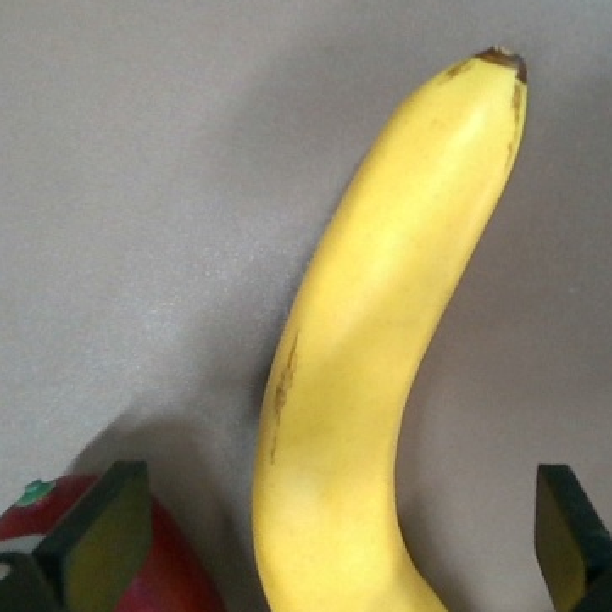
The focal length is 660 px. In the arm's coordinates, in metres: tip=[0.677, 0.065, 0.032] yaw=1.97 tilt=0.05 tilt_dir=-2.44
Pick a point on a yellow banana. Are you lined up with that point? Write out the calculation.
Yellow banana: pixel (346, 590)
Spot straight below the gripper: (342, 499)
Offset right in the image ~ 0.000 m
Offset up in the image ~ -0.025 m
Image right, in the arm's axes = (cos(yaw), sin(yaw)) = (cos(1.97), sin(1.97)) = (-0.389, 0.921)
Image up, in the arm's axes = (-sin(yaw), cos(yaw)) = (-0.921, -0.389)
Move = offset right * image right + offset up * image up = 0.000 * (-0.389, 0.921) + (-0.025) * (-0.921, -0.389) = (0.023, 0.010) m
Target = tip + move = (0.677, 0.065) + (0.023, 0.010) = (0.700, 0.075) m
Distance to move = sqrt(0.023**2 + 0.010**2) = 0.025 m
Lined up (within 0.02 m)? 0.025 >= 0.02, so no
